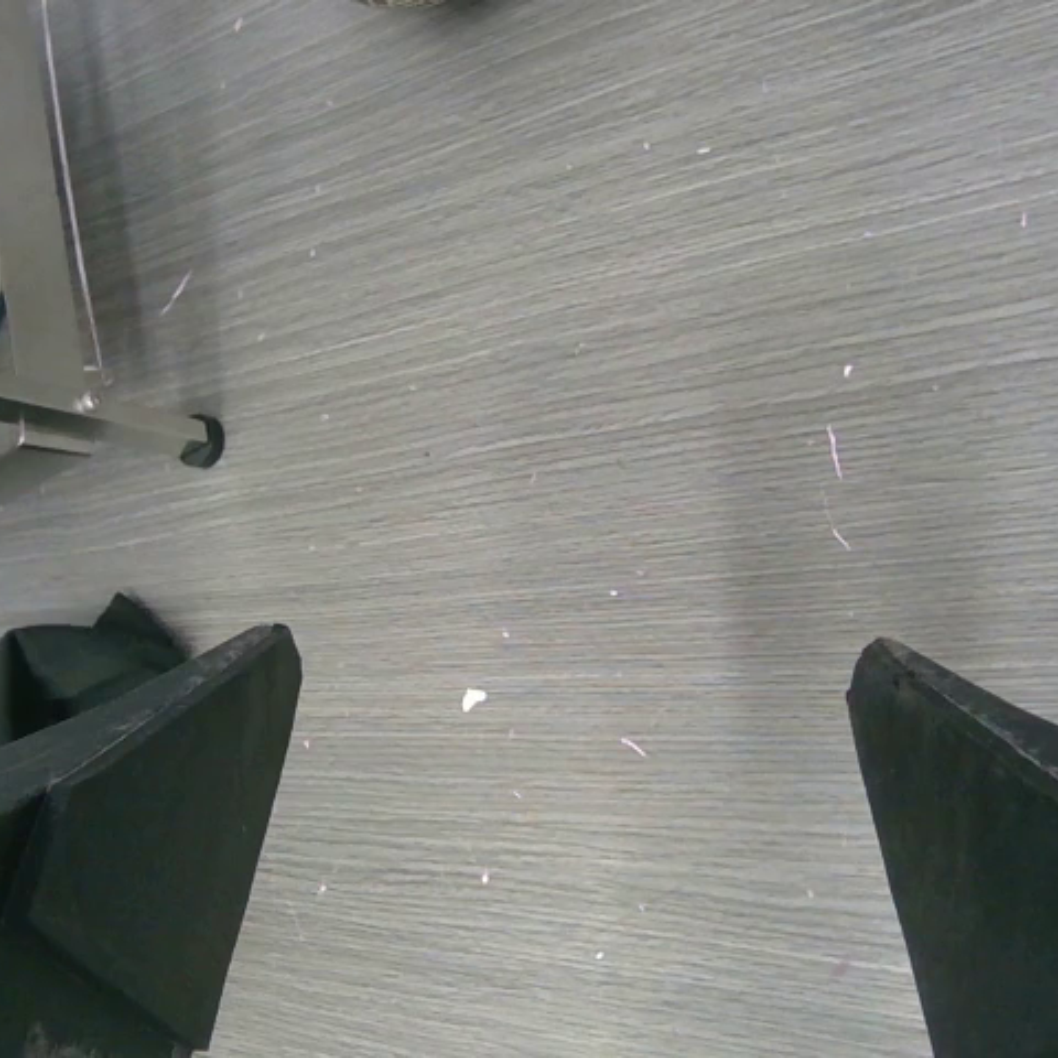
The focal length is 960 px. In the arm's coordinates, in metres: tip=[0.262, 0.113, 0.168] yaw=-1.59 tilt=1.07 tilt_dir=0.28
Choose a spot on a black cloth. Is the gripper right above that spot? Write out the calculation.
Black cloth: at (58, 671)
Going straight down, the gripper lands at: (827, 655)
Offset right in the picture ≈ -0.302 m
Offset up in the picture ≈ -0.005 m
Picture right, in the arm's axes = (cos(yaw), sin(yaw)) = (cos(-1.59), sin(-1.59)) = (-0.019, -1.000)
Picture up, in the arm's axes = (-sin(yaw), cos(yaw)) = (1.000, -0.019)
Move = offset right * picture right + offset up * picture up = -0.302 * (-0.019, -1.000) + (-0.005) * (1.000, -0.019) = (0.001, 0.302) m
Target = tip + move = (0.262, 0.113) + (0.001, 0.302) = (0.263, 0.415) m
Length of the move = sqrt(0.001^2 + 0.302^2) = 0.302 m
Lined up (within 0.02 m)? 0.302 >= 0.02, so no
